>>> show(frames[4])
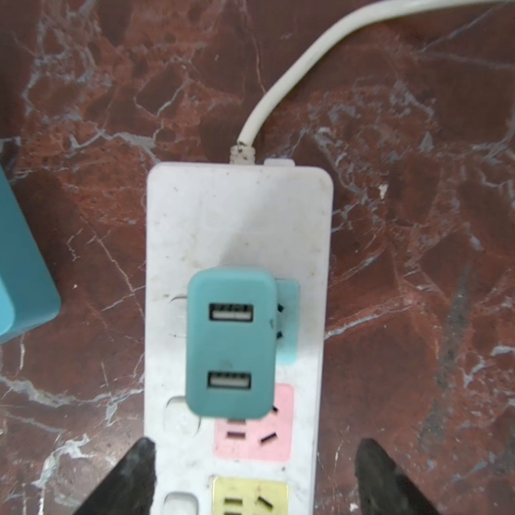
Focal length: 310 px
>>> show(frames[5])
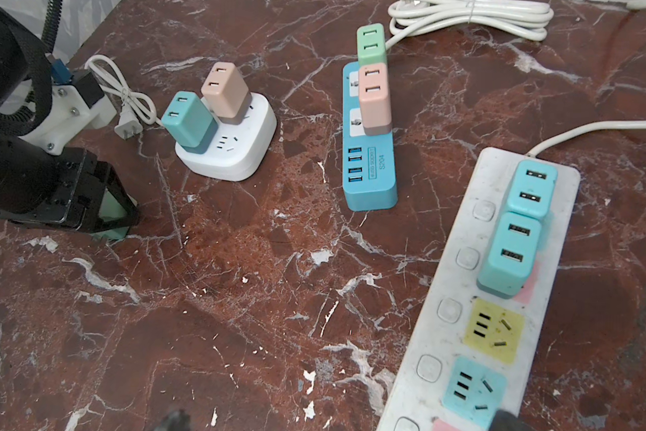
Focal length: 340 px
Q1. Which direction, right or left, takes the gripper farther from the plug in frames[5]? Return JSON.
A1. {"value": "left"}

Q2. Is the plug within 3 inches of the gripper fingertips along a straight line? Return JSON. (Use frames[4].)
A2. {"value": true}

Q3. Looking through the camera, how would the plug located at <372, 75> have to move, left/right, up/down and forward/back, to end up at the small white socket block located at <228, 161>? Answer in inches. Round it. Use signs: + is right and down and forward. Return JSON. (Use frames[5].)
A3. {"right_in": -6, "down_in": 2, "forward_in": 2}

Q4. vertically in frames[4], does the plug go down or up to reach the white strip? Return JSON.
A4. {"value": "up"}

